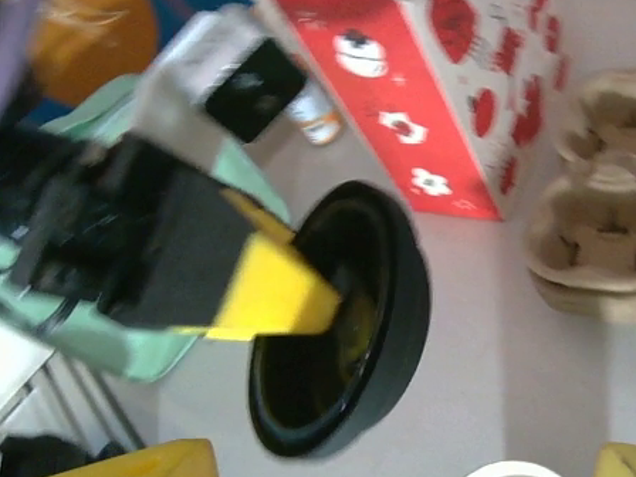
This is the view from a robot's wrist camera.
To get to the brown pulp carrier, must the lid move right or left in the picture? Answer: right
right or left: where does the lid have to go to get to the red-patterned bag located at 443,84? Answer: right
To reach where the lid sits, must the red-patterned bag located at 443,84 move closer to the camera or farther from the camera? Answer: closer
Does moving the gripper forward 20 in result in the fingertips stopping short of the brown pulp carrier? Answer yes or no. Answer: no
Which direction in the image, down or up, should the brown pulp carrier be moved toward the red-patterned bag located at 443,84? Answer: up
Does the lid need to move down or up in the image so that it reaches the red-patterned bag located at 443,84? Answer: up
